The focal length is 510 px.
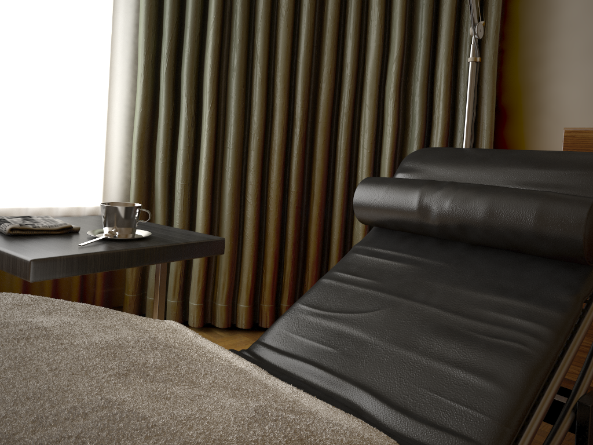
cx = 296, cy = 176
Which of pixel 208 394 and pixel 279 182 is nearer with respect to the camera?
pixel 208 394

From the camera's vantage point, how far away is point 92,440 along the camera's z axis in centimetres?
39

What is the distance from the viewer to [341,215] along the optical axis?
86.4 inches

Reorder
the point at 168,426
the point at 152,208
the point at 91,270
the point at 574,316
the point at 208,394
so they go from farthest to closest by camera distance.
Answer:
the point at 152,208
the point at 91,270
the point at 574,316
the point at 208,394
the point at 168,426

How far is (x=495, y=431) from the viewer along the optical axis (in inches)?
30.0

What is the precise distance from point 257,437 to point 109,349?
0.24m

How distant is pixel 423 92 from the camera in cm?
210

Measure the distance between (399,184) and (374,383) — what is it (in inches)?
19.7

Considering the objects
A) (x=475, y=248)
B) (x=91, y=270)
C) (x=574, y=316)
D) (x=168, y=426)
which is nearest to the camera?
(x=168, y=426)

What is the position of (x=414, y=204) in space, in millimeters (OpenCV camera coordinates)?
(275, 65, 1194)

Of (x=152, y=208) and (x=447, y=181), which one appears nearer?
(x=447, y=181)

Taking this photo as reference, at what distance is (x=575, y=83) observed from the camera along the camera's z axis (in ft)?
6.78

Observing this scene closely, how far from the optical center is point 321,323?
3.63 feet

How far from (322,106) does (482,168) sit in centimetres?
100

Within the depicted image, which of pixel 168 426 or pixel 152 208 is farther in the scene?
pixel 152 208

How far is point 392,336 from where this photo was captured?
101 cm

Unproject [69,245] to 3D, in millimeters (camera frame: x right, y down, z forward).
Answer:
(-487, 149, 1096)

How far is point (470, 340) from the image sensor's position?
0.93 m

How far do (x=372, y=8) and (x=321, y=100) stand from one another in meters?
0.43

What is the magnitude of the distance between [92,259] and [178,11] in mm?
1381

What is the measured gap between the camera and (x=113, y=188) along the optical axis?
218 cm

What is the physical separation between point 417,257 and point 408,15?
4.35ft

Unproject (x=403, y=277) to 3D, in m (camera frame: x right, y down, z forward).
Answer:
(0.24, 0.23, 1.16)
